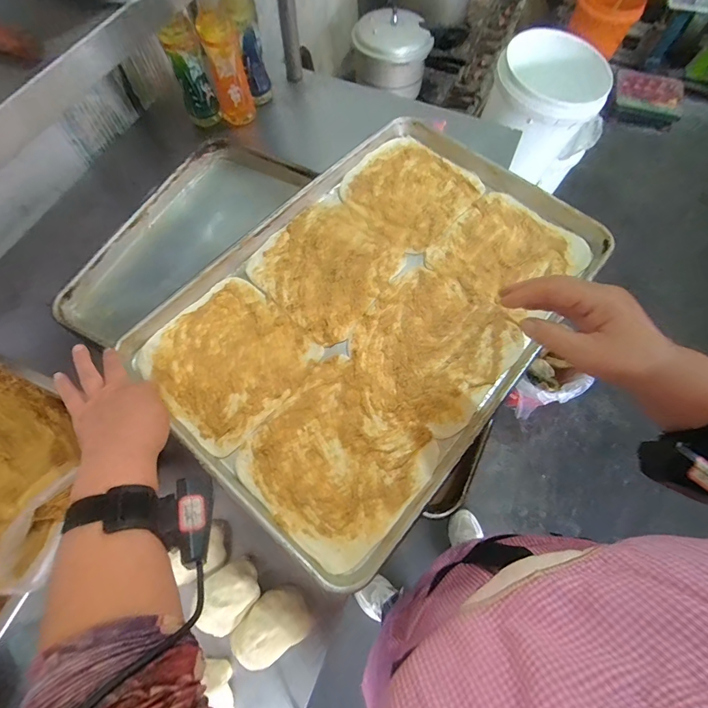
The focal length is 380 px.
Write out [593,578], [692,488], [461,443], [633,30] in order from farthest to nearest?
[633,30], [461,443], [692,488], [593,578]

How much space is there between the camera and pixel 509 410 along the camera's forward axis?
4.500 ft

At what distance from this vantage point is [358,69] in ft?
4.689

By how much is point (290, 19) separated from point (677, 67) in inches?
81.07

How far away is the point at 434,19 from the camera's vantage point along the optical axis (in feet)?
4.613

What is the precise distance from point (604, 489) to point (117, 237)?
1611 millimetres

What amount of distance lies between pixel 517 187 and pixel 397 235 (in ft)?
0.691

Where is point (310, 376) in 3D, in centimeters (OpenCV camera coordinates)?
(-5.5, 2.8, 47.1)

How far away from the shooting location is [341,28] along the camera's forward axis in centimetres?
147.8

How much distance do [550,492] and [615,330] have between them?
1239 mm

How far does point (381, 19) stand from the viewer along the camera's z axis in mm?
1226

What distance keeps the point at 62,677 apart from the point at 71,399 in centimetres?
24.3

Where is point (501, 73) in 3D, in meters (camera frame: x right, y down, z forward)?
(0.393, -0.747, 1.002)

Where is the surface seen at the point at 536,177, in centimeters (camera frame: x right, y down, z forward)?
(64.2, -61.9, 132.2)

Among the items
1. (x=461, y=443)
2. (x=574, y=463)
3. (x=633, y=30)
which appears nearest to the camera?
(x=461, y=443)

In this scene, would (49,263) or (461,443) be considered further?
(49,263)

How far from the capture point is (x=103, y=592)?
0.810 feet

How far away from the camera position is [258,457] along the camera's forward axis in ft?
1.408

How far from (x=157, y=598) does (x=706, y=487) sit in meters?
0.415

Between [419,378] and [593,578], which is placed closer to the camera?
[593,578]

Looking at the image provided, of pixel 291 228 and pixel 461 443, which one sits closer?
pixel 461 443

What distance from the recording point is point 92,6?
1.496 feet

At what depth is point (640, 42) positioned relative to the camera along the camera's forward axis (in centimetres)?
179.6
